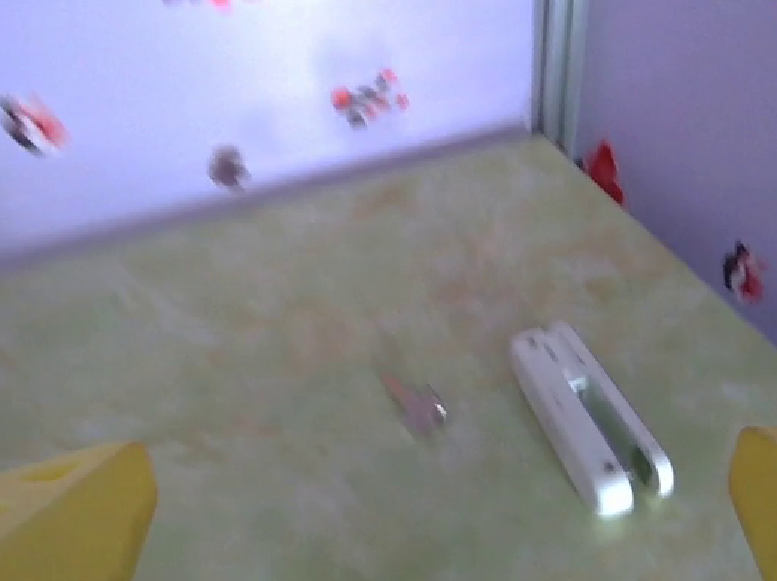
Query: With x increasing rightward in the image, would sorting the list [the white oblong lock, the small metal key seen at <418, 407>] by descending x leave it unchanged?
Result: yes
Query: If I poke the white oblong lock on its left side, will it slide toward the centre of the photo?
Result: no
